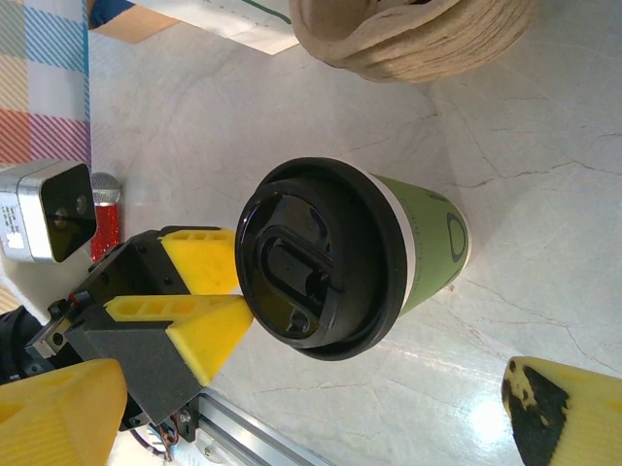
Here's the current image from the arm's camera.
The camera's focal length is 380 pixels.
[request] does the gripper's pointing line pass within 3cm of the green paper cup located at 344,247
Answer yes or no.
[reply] yes
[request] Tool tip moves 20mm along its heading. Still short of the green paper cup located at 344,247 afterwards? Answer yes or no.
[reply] yes
